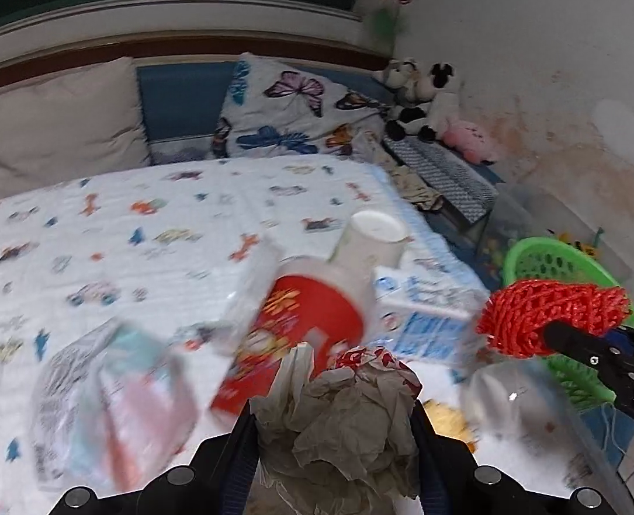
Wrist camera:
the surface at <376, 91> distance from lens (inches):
53
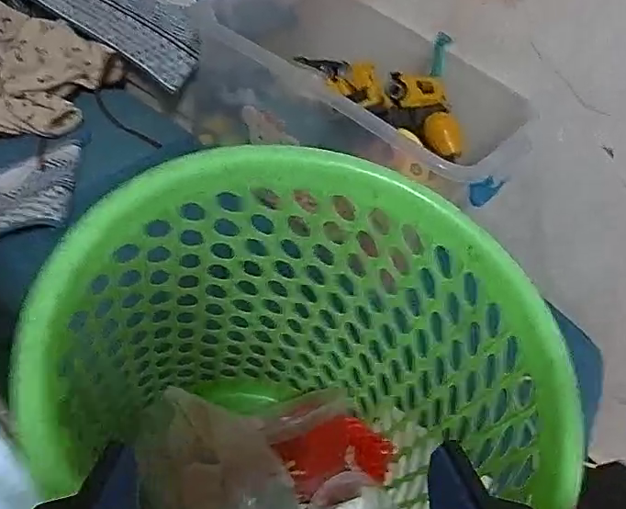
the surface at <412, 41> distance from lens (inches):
33
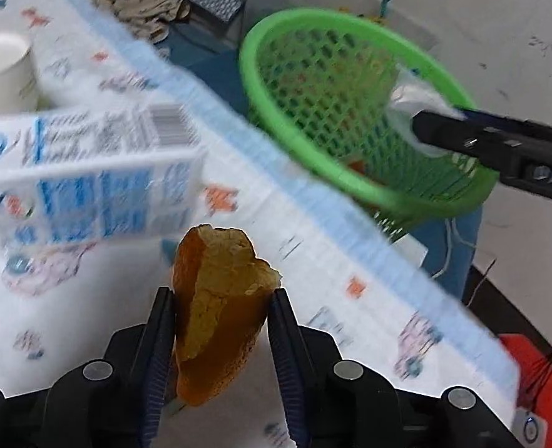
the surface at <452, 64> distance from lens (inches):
34
